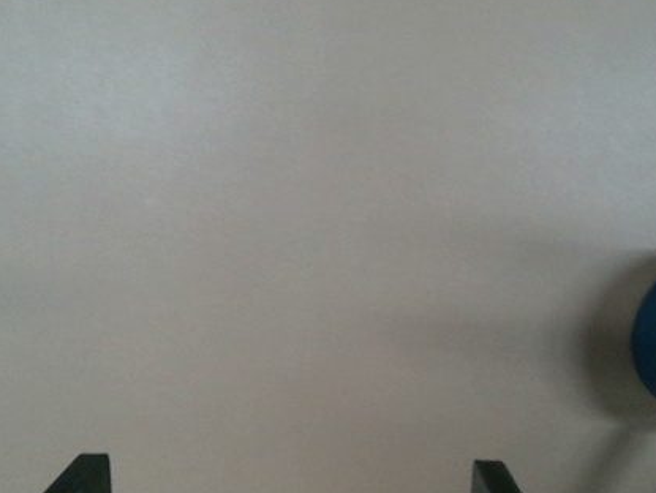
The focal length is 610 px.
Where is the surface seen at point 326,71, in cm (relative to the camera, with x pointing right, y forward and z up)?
(-0.1, 53.1, 15.0)

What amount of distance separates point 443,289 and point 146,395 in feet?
0.963

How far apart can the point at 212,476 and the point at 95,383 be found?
142 mm

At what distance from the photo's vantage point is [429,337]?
56.4 cm

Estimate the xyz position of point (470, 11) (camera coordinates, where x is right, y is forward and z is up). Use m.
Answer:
(0.121, 0.524, 0.200)

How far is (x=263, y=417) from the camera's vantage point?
574mm

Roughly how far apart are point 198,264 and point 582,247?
34.8 centimetres

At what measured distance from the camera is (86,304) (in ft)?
1.832

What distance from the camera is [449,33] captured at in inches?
20.74

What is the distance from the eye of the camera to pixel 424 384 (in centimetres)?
57.0

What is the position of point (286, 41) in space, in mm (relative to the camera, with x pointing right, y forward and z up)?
(-35, 527, 175)

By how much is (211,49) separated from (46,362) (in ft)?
1.059

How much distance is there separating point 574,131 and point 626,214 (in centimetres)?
8.9

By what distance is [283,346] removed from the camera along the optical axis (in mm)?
565

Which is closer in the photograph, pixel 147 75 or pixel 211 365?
pixel 147 75

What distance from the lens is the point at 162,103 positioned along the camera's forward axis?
53.4cm

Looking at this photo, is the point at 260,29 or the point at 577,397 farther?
the point at 577,397

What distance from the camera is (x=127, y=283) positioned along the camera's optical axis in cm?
55.6

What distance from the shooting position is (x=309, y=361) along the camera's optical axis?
22.31 inches

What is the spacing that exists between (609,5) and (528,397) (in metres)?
0.355
